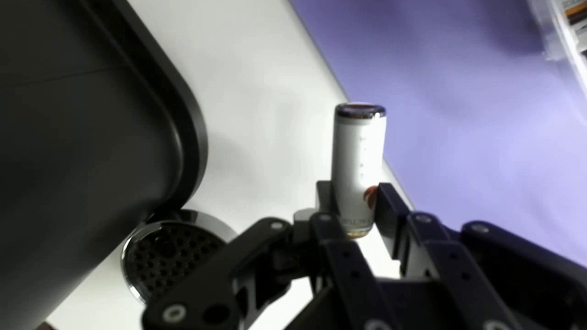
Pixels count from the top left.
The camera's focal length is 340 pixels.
Question: In this picture, how far from the camera is the white-labelled vial at x=359, y=151? Use centimeters. Number only.
Answer: 14.5

Question: Along the viewing direction, how far away is the spot at x=171, y=256? Use centimeters. Number only.
Answer: 22.5

Question: Any idea how far the white-labelled vial at x=359, y=151 is from the spot at x=171, y=256? Use centimeters. Number only.
Answer: 15.2

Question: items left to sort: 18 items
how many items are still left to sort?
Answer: 18 items

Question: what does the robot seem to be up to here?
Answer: gripping a small cylinder

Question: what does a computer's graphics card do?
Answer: it handles the work of drawing images and video for the screen.

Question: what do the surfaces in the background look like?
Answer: there's a plain white surface next to a purple one, with something big and dark on the left.

Question: Estimate the distance from the camera to the surface at x=175, y=227. Use centimeters. Number only.
Answer: 21.7

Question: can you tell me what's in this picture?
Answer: a black gripper is holding a small white cylinder with shiny ends, with white and purple surfaces, a big dark object and a round dark thing with a silvery rim behind it.

